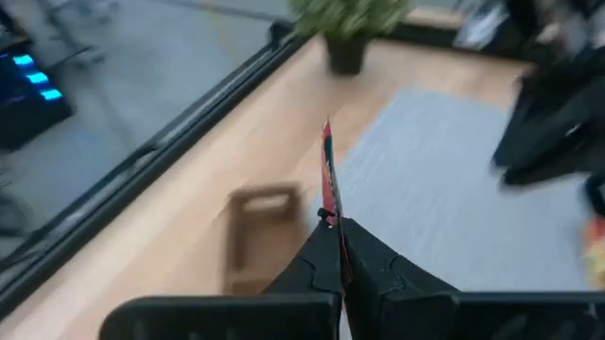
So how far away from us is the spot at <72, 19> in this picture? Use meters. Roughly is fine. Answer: It's 3.24 meters away.
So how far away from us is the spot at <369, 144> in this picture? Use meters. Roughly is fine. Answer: It's 0.42 meters away.
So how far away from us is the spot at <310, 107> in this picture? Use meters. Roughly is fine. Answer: It's 0.49 meters away.
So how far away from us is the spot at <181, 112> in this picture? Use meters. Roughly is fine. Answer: It's 2.01 meters away.
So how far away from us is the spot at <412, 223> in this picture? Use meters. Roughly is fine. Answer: It's 0.33 meters away.
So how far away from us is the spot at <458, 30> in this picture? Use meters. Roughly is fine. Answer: It's 0.59 meters away.
